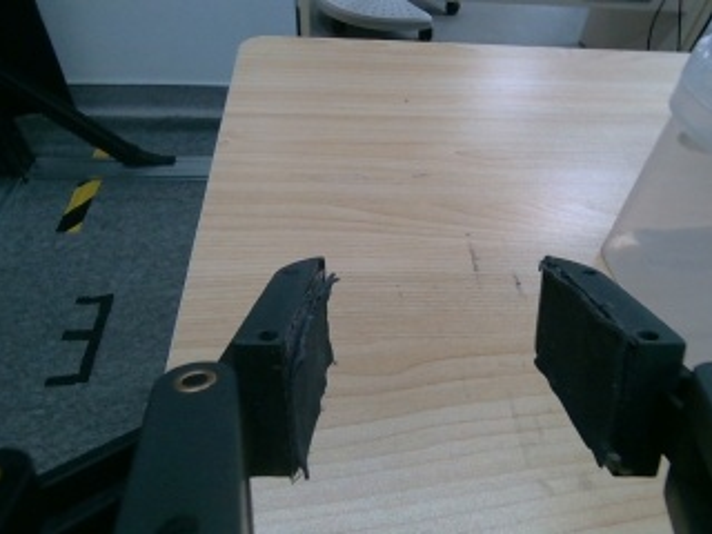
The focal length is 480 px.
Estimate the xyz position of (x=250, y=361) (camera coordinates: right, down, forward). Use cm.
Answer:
(-1.5, 1.4, 7.2)

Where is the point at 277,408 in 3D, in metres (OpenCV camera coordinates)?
(-0.012, 0.021, 0.074)

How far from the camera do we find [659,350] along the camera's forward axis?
6.8cm

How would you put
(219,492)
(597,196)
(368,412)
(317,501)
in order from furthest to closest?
(597,196) > (368,412) > (317,501) > (219,492)

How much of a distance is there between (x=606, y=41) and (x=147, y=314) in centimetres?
181.5

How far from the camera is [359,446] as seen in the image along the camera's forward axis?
18.8 cm

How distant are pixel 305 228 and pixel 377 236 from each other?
0.040 m

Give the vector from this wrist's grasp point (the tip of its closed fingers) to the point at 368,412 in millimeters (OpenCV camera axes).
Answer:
(-12, 54, 86)

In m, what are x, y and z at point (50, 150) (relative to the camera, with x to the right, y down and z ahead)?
(-0.788, -0.302, 1.277)

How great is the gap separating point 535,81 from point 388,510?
1.217 ft

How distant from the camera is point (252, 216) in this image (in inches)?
10.79

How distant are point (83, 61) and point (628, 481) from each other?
155.4 centimetres

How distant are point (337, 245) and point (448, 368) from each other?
0.297 feet

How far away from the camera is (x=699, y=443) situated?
0.061 meters

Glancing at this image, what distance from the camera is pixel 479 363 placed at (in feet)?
0.704

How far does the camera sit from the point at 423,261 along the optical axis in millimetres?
257

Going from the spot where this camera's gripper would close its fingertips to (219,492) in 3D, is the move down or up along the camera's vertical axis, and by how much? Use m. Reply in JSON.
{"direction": "down", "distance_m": 0.017}

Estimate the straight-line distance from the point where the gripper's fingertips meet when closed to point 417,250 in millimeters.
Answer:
152

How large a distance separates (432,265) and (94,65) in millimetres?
1424

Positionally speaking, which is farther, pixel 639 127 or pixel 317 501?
pixel 639 127

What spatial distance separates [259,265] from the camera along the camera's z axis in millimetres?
249

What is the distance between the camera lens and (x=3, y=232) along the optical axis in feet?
3.551

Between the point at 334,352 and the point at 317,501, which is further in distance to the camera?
the point at 334,352

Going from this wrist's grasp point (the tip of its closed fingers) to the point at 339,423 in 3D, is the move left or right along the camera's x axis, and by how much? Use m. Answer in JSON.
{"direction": "left", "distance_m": 0.023}

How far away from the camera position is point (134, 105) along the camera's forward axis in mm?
1411

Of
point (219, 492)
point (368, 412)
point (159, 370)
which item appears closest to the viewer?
point (219, 492)

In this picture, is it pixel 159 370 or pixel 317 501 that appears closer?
pixel 317 501
